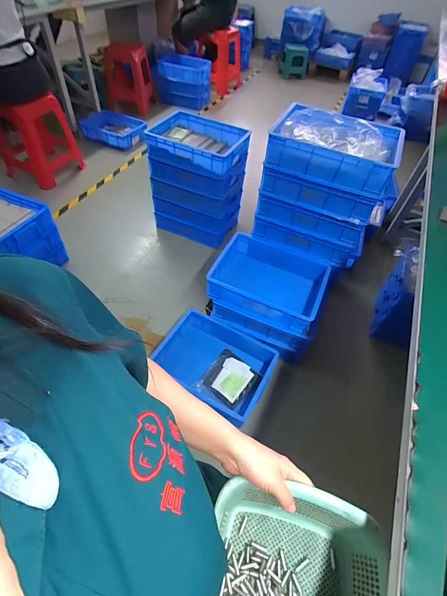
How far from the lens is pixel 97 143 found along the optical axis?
215.1 centimetres

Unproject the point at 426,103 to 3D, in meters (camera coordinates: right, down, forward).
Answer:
(1.355, -1.304, 2.073)

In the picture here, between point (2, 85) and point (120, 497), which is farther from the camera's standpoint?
point (2, 85)

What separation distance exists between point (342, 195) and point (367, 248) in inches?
26.62

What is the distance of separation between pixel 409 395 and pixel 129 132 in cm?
232.4

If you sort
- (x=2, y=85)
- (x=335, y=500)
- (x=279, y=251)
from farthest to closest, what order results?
1. (x=2, y=85)
2. (x=279, y=251)
3. (x=335, y=500)

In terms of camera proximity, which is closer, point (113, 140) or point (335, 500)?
point (335, 500)

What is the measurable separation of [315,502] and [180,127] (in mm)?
1533

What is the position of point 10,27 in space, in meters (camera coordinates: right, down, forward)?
(-0.935, -1.187, 1.361)

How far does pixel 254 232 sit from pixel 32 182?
56.90 inches

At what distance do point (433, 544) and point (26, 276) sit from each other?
0.459 m

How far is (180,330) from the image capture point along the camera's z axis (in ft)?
4.093

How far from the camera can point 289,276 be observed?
1308mm

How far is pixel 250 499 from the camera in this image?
0.443 meters

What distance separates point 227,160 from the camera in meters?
1.322

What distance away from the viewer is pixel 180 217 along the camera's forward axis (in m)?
1.601

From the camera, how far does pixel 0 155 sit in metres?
1.761

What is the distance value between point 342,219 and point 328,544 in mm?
921

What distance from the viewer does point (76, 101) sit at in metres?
2.238

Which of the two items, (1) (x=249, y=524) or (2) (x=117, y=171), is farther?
(2) (x=117, y=171)

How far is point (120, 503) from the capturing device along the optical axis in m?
0.187

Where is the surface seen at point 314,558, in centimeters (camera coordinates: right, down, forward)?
(12.3, 35.3, 42.1)

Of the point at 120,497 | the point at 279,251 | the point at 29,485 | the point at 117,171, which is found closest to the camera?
the point at 29,485
